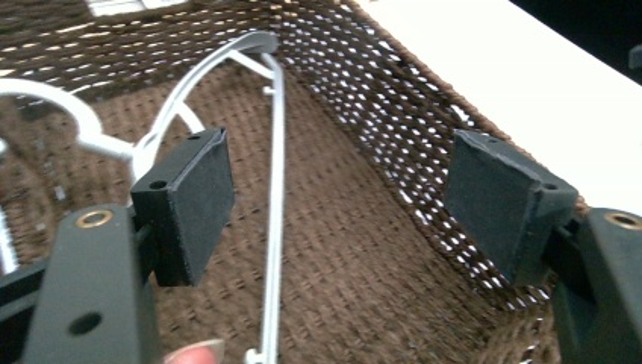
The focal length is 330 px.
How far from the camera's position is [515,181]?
83 mm

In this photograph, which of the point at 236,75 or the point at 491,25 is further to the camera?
the point at 491,25

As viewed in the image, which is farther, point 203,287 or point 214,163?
point 203,287

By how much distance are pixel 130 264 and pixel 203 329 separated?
0.577 feet

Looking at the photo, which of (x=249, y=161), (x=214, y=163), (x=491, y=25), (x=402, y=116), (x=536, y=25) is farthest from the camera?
(x=536, y=25)

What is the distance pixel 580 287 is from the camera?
0.232 feet

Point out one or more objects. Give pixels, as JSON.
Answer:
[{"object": "white hanger", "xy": [273, 188]}]

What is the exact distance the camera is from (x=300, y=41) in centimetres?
34.1

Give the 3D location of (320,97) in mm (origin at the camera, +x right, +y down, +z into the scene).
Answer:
(-1, -90, 352)

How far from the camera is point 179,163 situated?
0.086 meters

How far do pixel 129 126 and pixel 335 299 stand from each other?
0.762ft

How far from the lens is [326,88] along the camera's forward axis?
1.111ft

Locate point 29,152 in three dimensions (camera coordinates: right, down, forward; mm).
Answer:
(-217, -22, 243)

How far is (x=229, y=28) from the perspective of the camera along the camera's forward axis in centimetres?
34.7

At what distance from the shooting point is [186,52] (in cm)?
33.7

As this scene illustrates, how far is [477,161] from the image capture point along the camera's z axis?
0.319 feet

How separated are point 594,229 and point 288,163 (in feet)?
0.828

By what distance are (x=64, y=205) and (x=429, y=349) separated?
0.933ft
